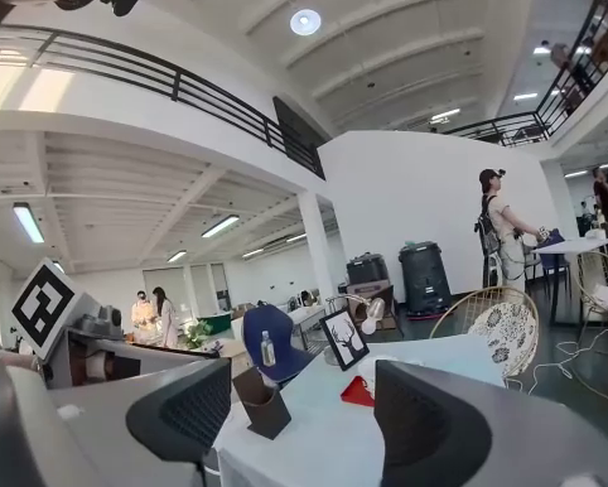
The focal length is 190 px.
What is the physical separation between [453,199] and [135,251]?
6777 mm

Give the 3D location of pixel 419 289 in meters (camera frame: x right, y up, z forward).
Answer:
(1.564, -0.587, 2.294)

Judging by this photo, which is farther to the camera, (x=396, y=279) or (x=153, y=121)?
(x=396, y=279)

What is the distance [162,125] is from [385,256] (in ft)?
11.10

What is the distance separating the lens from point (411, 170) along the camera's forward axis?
2939mm

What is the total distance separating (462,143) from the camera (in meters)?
2.50

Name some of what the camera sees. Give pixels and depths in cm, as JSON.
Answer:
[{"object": "tray", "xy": [356, 389], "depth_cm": 43.3}]

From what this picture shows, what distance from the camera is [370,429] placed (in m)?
0.28

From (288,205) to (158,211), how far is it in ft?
7.87

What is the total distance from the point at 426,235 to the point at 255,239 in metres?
4.41

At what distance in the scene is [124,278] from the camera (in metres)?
4.09

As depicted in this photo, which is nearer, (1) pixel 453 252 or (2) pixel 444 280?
(2) pixel 444 280

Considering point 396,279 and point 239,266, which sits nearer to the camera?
point 396,279

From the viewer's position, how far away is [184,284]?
5091 mm

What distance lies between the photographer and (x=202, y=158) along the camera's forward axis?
1742 millimetres

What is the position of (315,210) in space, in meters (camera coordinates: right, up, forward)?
(0.199, 0.561, 3.187)

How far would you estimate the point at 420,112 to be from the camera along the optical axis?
4413mm

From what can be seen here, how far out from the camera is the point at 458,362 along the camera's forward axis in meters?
0.39
